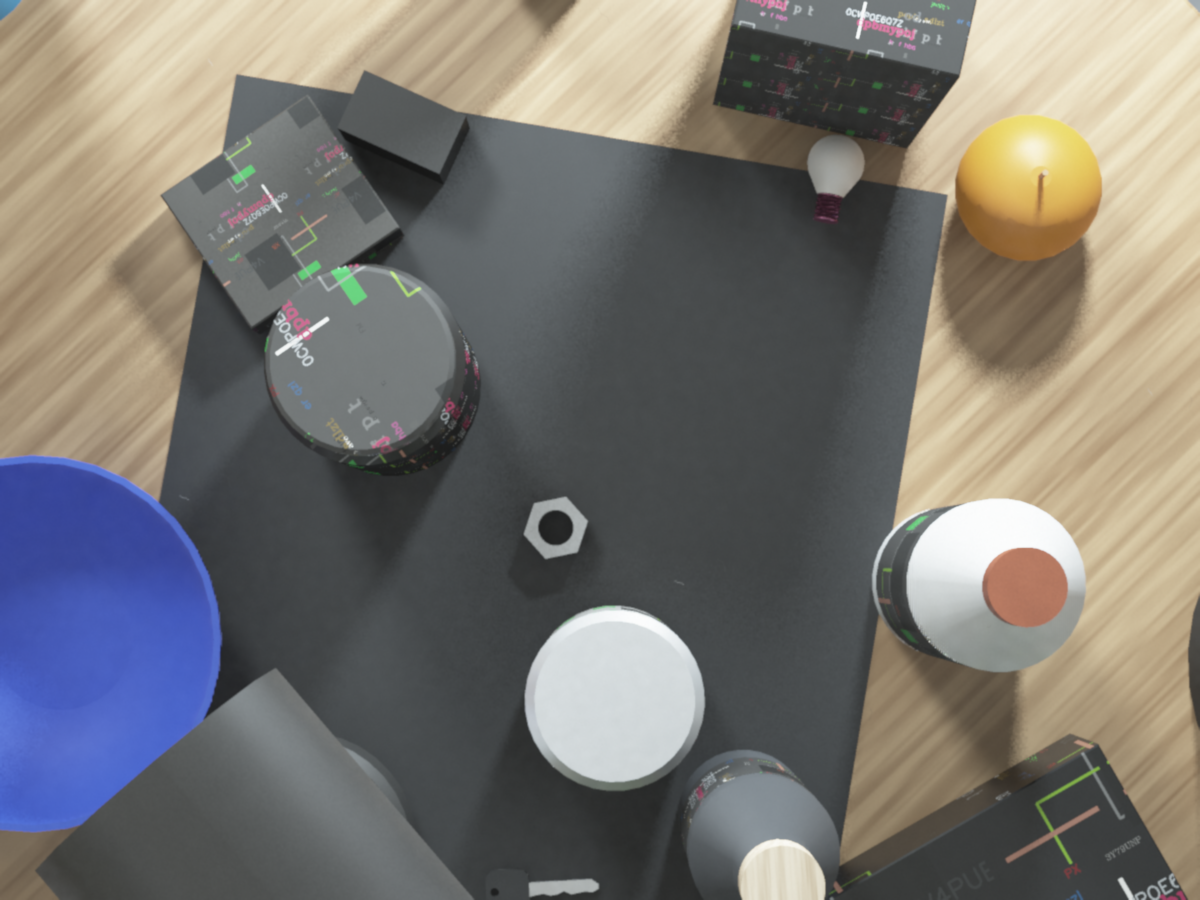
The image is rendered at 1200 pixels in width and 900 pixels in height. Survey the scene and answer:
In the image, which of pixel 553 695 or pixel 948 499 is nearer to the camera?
pixel 553 695

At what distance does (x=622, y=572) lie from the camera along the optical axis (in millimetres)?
1046

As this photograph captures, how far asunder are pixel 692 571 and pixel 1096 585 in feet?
0.61

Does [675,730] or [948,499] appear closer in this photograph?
[675,730]

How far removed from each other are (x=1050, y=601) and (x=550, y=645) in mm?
210

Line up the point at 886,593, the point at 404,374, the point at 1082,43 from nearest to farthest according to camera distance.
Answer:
the point at 404,374 → the point at 886,593 → the point at 1082,43

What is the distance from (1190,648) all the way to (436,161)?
1.341 feet

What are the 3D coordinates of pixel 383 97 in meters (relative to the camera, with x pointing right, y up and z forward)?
(-0.098, 0.159, 1.027)

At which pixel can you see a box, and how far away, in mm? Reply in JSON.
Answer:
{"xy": [281, 212], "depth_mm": 1028}

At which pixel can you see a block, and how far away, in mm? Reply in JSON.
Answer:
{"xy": [404, 127], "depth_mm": 1026}

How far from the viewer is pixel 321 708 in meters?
1.04

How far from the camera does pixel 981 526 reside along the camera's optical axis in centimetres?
89.2

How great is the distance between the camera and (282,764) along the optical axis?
0.55 m

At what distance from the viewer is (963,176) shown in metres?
1.01

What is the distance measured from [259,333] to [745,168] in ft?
0.78

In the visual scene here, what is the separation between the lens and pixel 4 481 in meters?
1.01

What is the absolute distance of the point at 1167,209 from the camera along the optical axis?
105.5 centimetres

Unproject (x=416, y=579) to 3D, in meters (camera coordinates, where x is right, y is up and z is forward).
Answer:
(-0.084, -0.060, 1.046)

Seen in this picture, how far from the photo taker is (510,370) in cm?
105.1
